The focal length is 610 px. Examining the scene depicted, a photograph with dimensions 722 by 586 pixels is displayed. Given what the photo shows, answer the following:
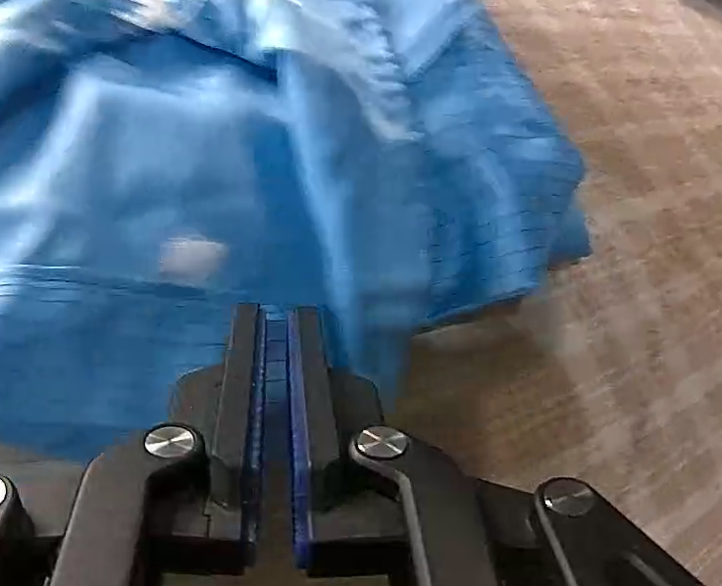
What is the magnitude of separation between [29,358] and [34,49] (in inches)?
3.78

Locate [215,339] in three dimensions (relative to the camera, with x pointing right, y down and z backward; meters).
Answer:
(-0.036, 0.012, -0.150)

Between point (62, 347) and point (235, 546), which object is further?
point (62, 347)

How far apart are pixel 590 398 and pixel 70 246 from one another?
0.19 m

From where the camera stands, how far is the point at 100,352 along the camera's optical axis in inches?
5.52

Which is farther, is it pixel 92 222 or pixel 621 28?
pixel 621 28

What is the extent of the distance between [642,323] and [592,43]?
0.603 ft

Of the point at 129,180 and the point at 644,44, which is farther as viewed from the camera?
the point at 644,44

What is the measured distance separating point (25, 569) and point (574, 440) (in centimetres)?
19.1

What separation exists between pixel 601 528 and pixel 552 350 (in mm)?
159

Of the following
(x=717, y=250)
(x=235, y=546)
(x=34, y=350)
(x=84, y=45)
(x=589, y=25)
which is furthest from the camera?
(x=589, y=25)

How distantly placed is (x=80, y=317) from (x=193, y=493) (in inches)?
2.93

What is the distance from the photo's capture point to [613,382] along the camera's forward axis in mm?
228

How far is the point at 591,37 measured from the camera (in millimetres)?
332

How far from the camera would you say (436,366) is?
21.0 cm

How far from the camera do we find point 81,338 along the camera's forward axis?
137mm

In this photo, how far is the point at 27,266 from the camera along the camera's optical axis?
12.8cm

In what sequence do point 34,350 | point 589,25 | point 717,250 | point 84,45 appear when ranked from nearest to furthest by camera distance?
point 34,350 → point 84,45 → point 717,250 → point 589,25

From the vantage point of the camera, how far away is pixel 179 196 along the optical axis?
0.15 m

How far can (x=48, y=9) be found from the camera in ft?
0.52

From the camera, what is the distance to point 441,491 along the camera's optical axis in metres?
0.08

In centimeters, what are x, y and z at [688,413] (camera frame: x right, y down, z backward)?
(14.2, 5.8, -23.2)

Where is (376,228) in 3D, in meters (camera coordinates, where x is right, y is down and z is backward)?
(0.004, -0.016, -0.156)
